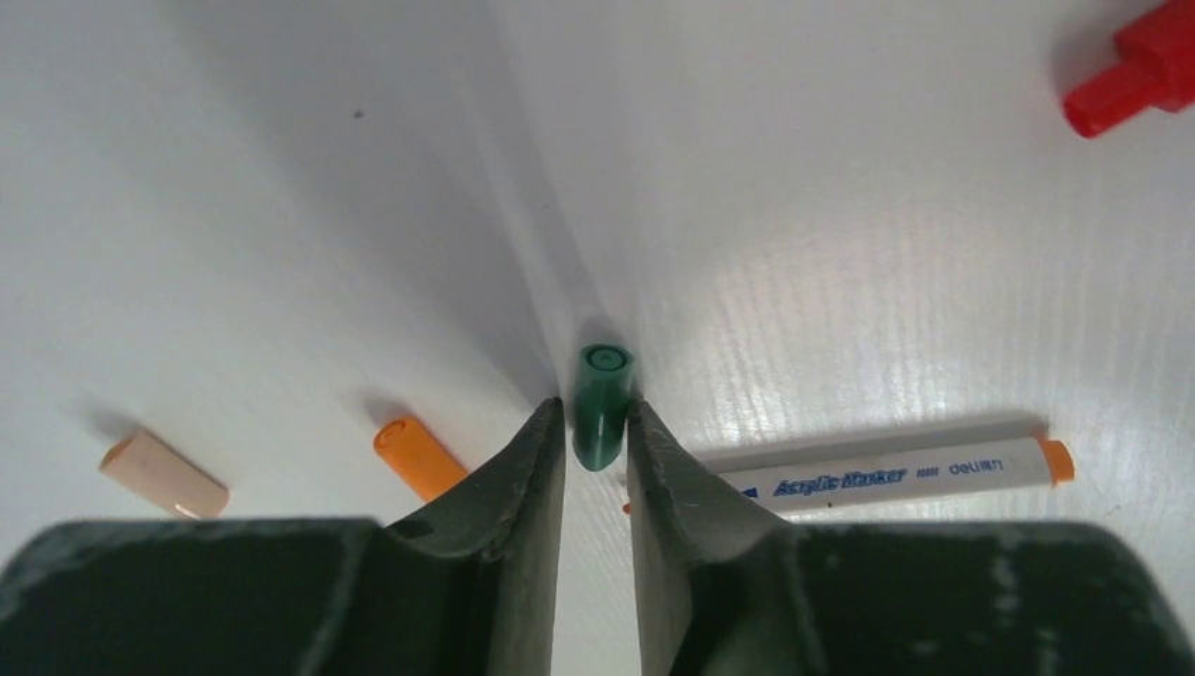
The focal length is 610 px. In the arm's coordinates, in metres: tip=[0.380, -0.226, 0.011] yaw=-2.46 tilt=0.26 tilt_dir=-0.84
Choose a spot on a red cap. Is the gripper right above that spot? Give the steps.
Red cap: at (1147, 80)
Spot straight below the gripper: (594, 412)
Error right in the image ≈ 0.086 m
Error up in the image ≈ 0.079 m
Image right, in the arm's axes = (cos(yaw), sin(yaw)) = (cos(-2.46), sin(-2.46)) = (-0.777, -0.630)
Image up, in the arm's axes = (-sin(yaw), cos(yaw)) = (0.630, -0.777)
Move = error right * image right + error up * image up = 0.086 * (-0.777, -0.630) + 0.079 * (0.630, -0.777) = (-0.017, -0.116) m
Goal = tip + move = (0.380, -0.226) + (-0.017, -0.116) = (0.363, -0.342) m
Distance to move = sqrt((-0.017)^2 + (-0.116)^2) = 0.117 m
Lined up (within 0.02 m)? 0.117 >= 0.02, so no
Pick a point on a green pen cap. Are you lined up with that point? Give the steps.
Green pen cap: at (603, 359)
Spot straight below the gripper: (594, 412)
Error right in the image ≈ 0.002 m
Error up in the image ≈ 0.017 m
Image right, in the arm's axes = (cos(yaw), sin(yaw)) = (cos(-2.46), sin(-2.46)) = (-0.777, -0.630)
Image up, in the arm's axes = (-sin(yaw), cos(yaw)) = (0.630, -0.777)
Move = error right * image right + error up * image up = 0.002 * (-0.777, -0.630) + 0.017 * (0.630, -0.777) = (0.009, -0.014) m
Goal = tip + move = (0.380, -0.226) + (0.009, -0.014) = (0.389, -0.240) m
Distance to move = sqrt(0.009^2 + (-0.014)^2) = 0.017 m
Lined up (within 0.02 m)? 0.017 < 0.02, so yes
